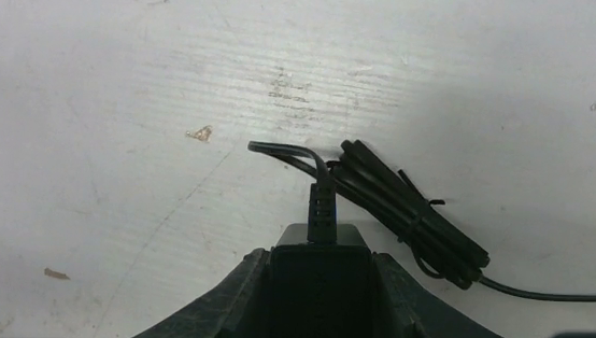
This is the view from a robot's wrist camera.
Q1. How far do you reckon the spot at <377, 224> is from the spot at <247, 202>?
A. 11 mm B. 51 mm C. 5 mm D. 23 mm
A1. B

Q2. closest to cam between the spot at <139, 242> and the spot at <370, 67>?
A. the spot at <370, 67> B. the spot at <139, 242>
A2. A

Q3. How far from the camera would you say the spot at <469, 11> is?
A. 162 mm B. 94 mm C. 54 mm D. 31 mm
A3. A

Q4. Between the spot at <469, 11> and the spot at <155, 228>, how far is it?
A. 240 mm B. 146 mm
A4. B

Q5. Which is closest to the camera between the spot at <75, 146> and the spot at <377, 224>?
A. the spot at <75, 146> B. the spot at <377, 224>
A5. B

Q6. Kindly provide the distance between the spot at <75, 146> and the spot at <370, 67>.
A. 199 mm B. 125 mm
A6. B

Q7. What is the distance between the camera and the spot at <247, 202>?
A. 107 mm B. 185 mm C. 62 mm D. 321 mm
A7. B

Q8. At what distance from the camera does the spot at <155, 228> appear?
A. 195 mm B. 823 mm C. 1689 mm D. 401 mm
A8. A

